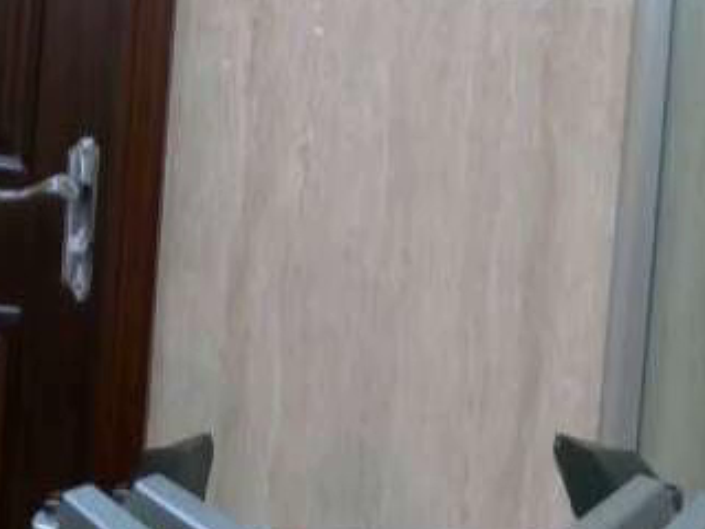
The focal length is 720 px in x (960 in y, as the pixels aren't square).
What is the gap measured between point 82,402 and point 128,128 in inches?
11.47

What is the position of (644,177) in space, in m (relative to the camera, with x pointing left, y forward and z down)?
(-0.331, 0.803, -0.075)

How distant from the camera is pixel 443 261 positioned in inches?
32.65

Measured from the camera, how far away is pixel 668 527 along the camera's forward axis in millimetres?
154

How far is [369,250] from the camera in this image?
82.3 cm

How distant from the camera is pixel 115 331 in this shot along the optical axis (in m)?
0.791

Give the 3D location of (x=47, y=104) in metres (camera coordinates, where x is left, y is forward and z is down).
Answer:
(0.387, 0.893, -0.153)

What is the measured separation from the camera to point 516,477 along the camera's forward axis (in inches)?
33.42

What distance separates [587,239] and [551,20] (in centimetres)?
19.6

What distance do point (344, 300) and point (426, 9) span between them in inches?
10.57

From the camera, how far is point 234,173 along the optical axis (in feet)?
2.654

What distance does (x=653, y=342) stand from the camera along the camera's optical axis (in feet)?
2.654

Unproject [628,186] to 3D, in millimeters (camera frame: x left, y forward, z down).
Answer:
(-320, 821, -69)

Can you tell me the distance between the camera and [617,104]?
832 mm

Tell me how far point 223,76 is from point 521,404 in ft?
1.471

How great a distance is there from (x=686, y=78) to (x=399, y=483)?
47.4 cm

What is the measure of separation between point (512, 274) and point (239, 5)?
0.392 metres

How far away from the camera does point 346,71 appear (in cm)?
81.1
